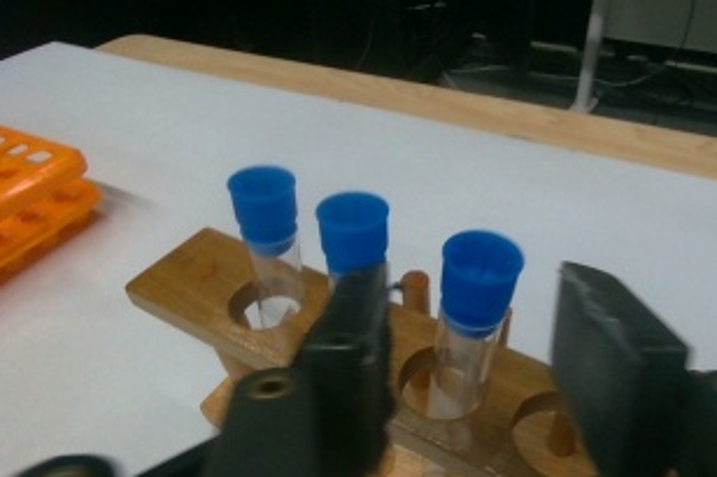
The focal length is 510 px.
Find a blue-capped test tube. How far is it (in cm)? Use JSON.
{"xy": [261, 184], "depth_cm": 12.5}
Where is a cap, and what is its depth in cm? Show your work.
Location: (352, 212)
Opposite edges: (322, 236), (385, 226)
Span in the image = √((385 - 322)² + (236 - 226)²) = 64 px
Real span ≈ 1.4 cm
Depth = focal length · real span / span in the image = 510 · 1.4 / 64 = 11.2 cm
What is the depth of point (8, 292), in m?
0.283
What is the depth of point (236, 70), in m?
0.538
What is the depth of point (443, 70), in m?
1.929
